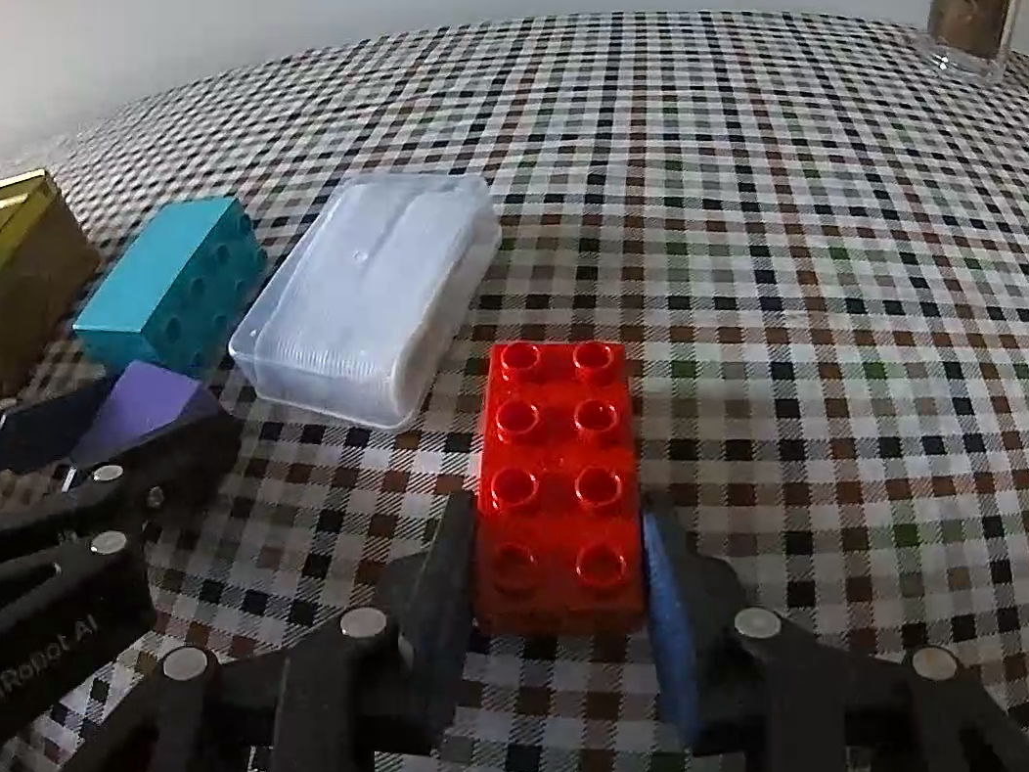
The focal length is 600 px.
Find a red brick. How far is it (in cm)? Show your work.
Location: (558, 481)
Opposite edges: (476, 488), (639, 486)
Span in the image = sqrt((639 - 476)**2 + (488 - 486)**2) = 163 px
Real span ~ 3.1 cm
Distance from the camera = focal length * real span / span in the image = 600 * 3.1 / 163 = 11.4 cm
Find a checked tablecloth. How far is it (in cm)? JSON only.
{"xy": [888, 314], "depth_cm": 15.9}
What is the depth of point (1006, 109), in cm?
24.7
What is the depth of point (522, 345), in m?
0.13
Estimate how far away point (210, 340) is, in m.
0.17
